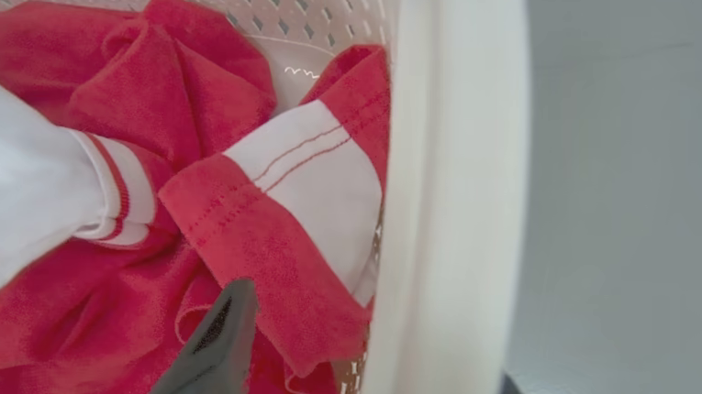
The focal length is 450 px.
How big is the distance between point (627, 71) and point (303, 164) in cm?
13.9

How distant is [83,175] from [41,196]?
0.012 m

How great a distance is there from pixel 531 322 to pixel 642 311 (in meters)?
0.042

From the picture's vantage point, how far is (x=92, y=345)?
146 mm

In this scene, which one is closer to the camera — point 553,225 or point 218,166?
point 218,166

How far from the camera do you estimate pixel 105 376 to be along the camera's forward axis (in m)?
0.151

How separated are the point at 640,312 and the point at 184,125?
188mm

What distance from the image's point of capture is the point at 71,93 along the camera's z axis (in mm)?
160

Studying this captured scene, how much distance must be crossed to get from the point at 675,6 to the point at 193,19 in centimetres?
18.3

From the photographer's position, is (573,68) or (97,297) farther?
(573,68)

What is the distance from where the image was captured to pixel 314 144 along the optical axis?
0.127 m

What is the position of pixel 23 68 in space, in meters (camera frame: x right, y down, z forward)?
(-0.122, -0.048, 0.161)

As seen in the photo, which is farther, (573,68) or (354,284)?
(573,68)

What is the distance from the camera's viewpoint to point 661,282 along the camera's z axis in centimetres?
18.0

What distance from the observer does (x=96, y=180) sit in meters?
0.124

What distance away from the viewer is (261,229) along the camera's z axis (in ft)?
0.388

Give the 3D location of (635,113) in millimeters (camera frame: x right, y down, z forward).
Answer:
(110, -32, 181)

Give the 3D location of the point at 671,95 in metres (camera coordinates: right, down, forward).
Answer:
(0.122, -0.039, 0.178)

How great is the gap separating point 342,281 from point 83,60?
13.0 cm

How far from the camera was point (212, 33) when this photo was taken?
17.1 centimetres

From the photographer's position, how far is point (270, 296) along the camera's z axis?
12.0 cm
